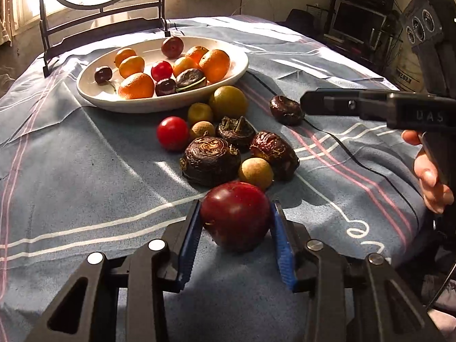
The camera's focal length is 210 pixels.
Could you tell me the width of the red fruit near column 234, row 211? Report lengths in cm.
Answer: approx. 3.6 centimeters
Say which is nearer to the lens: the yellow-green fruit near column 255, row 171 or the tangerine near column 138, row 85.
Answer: the yellow-green fruit
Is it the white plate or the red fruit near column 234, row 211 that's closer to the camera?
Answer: the red fruit
